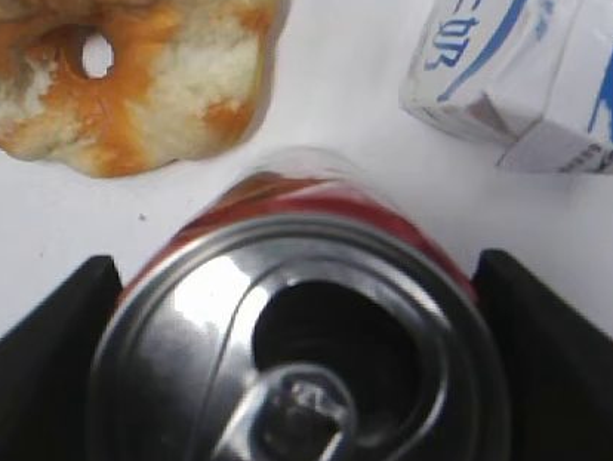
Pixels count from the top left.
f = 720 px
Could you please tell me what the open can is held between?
Two black gripper fingers
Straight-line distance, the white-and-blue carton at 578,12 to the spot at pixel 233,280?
The distance of the white-and-blue carton at 578,12 from the spot at pixel 233,280 is about 8.3 cm.
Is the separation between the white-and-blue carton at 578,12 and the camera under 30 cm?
yes
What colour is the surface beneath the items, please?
White
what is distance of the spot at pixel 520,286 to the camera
The estimated depth of the spot at pixel 520,286 from the camera is 10.7 cm.
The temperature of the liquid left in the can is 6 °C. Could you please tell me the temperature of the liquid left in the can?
The liquid left in the can is at 6 °C.
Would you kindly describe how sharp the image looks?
Somewhat blurry and soft
